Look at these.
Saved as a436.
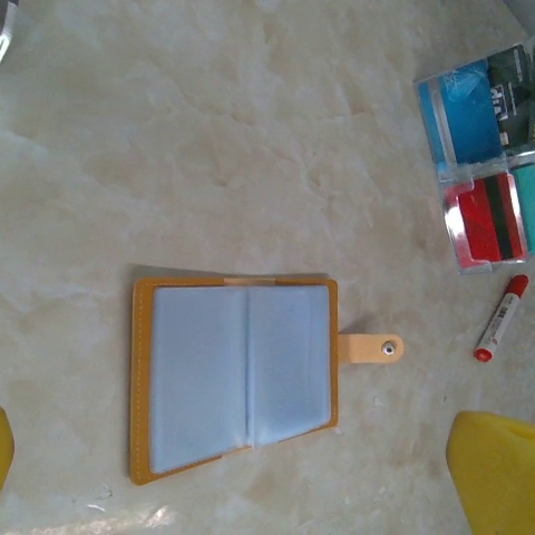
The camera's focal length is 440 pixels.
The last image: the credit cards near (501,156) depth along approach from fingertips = 33.7 cm
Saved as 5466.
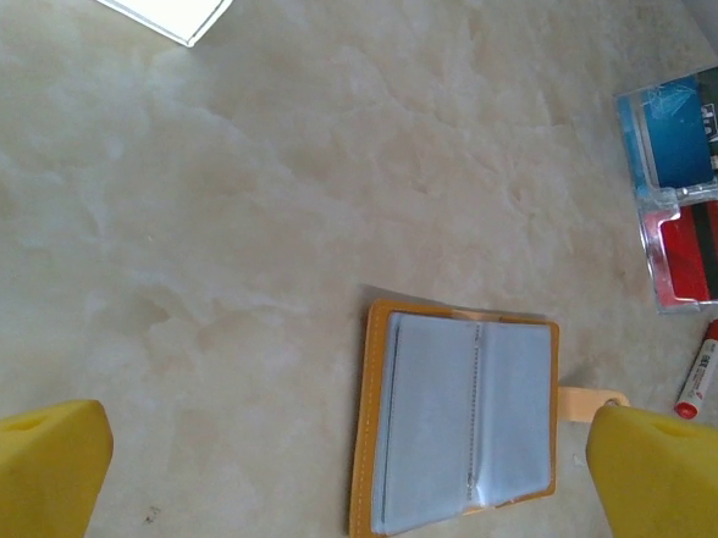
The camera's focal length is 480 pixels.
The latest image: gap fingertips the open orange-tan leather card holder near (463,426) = 16.6 cm
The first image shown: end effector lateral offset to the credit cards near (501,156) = right by 24.9 cm
